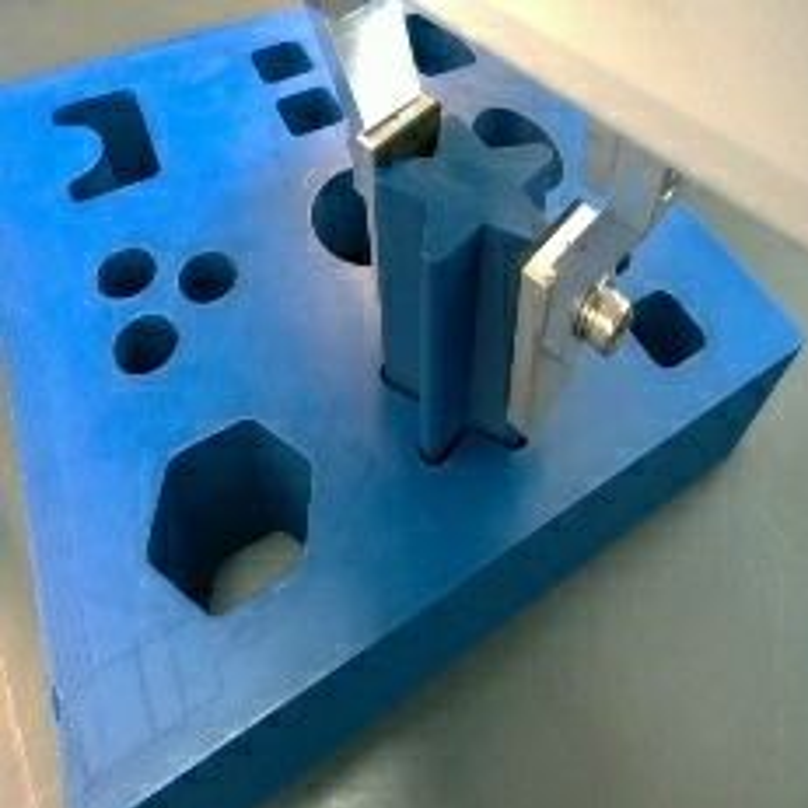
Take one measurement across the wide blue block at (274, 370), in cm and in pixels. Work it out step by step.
Real size ≈ 23.8 cm
Edge pixels: (52, 73), (476, 639)
Apparent size = √((476 − 52)² + (639 − 73)²) = 707 px
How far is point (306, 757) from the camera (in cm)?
14.9
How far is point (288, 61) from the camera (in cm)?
24.7
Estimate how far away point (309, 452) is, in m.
0.153
